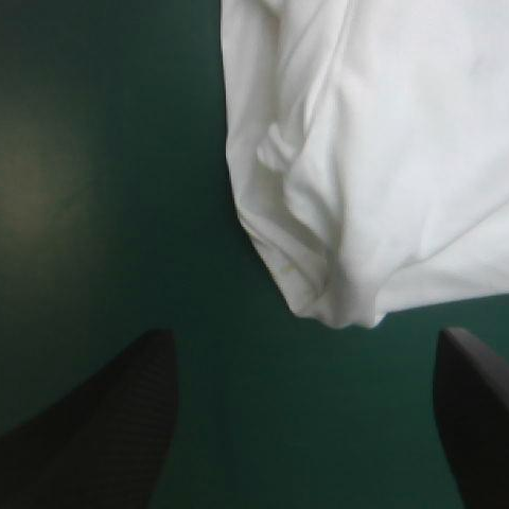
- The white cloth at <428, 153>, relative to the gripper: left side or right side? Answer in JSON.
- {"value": "right"}
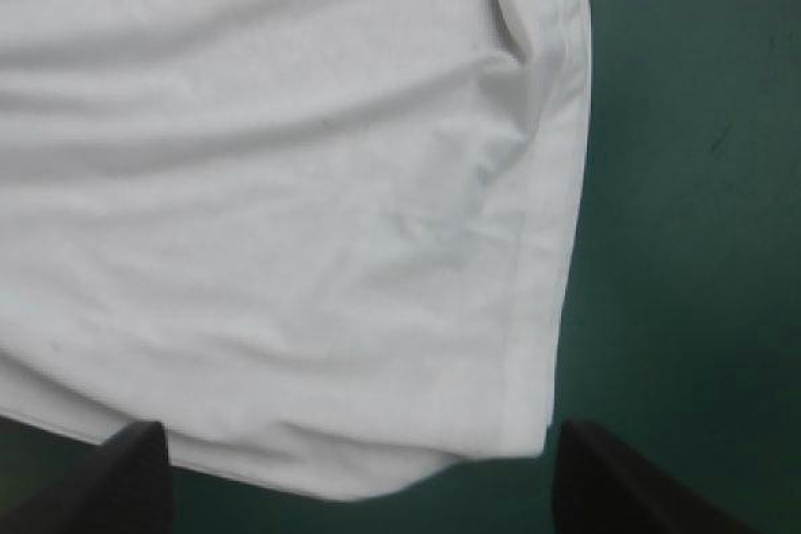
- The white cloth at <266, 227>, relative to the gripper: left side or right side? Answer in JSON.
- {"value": "left"}
